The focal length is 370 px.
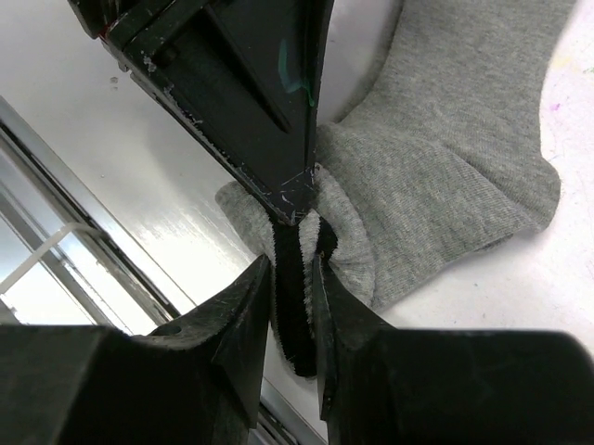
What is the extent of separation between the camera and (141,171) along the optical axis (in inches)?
6.67

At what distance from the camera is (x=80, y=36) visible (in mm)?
187

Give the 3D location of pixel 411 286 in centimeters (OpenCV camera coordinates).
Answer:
(4.4, 2.7, 15.0)

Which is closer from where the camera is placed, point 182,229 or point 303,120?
point 303,120

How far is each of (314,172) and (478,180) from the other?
0.071m

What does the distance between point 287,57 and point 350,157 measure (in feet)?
0.172

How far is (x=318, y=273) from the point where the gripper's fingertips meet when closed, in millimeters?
27

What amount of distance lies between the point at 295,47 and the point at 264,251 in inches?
3.01

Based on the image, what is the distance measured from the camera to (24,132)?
175mm

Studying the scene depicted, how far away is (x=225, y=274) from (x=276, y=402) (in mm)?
56

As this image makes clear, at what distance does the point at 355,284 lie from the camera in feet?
0.459

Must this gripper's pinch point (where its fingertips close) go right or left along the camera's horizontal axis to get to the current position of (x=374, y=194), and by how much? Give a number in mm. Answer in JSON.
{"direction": "right", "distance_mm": 34}

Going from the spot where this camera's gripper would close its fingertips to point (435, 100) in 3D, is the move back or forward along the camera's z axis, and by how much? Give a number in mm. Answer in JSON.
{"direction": "forward", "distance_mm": 25}

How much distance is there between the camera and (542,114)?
0.172 metres

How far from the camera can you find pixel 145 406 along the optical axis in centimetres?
4.4

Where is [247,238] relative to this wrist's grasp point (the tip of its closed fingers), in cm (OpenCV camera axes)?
(-1.9, -1.1, 0.4)

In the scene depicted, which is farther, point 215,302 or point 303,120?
point 303,120

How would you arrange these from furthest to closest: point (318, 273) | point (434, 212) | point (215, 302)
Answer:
point (434, 212) > point (318, 273) > point (215, 302)

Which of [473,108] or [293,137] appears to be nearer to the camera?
[293,137]

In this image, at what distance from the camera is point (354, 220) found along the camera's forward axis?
0.144 meters

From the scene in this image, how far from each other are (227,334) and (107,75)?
166 mm

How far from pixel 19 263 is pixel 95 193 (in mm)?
43

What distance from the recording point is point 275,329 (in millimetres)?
143

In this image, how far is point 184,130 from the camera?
0.174 meters

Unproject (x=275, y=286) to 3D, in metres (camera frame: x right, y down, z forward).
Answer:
(-0.011, 0.025, 0.139)

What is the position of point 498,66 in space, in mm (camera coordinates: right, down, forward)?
(96, -76, 178)

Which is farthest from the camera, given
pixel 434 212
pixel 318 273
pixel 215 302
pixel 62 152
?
pixel 62 152
